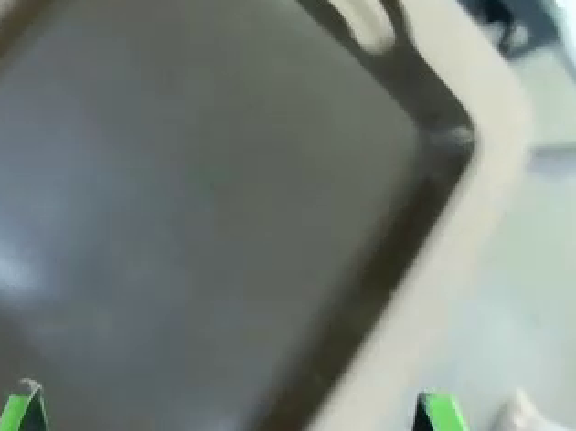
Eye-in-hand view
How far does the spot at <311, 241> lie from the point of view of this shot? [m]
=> Approximately 0.405 m.
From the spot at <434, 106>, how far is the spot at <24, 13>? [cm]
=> Approximately 27.1 cm.
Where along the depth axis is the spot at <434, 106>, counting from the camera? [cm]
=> Approximately 44.4 cm.
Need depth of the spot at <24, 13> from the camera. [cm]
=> Approximately 31.3 cm.
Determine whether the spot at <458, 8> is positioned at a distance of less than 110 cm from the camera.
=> Yes.
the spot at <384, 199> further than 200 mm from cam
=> Yes.
